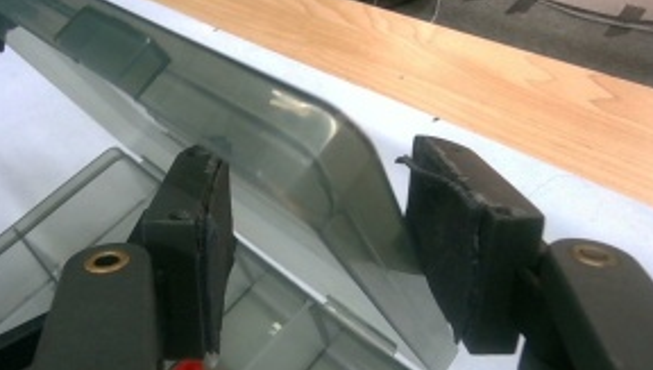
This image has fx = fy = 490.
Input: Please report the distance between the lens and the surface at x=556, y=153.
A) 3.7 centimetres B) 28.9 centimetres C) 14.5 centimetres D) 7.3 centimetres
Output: B
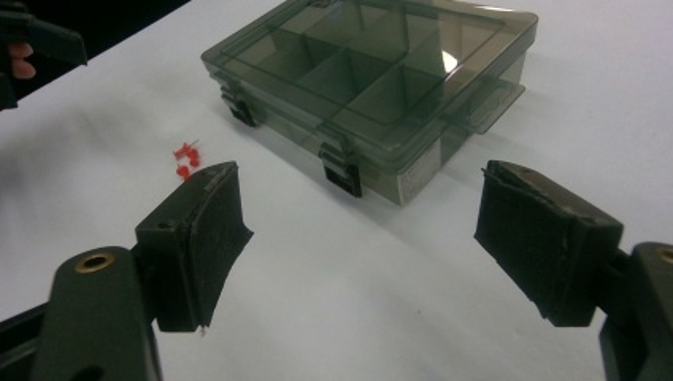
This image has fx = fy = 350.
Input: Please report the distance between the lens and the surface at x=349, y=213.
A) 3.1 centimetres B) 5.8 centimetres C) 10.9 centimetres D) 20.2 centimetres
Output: D
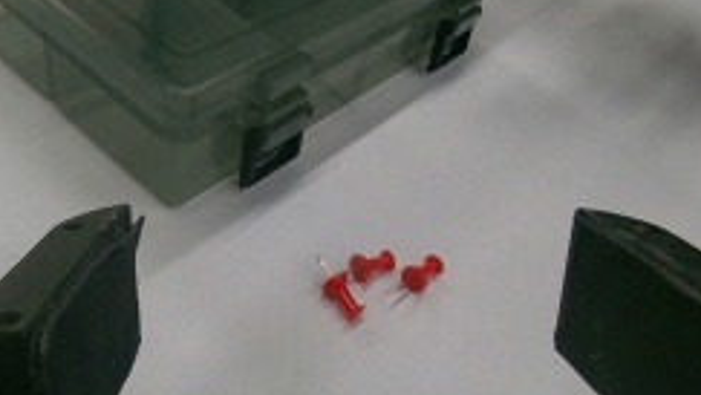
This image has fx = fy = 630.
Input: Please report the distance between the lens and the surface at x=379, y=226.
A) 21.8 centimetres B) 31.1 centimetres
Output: A
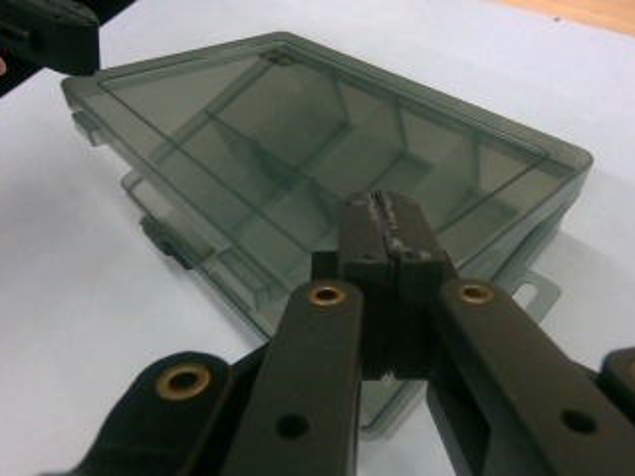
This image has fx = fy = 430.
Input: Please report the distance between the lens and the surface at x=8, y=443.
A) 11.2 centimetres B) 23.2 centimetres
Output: B
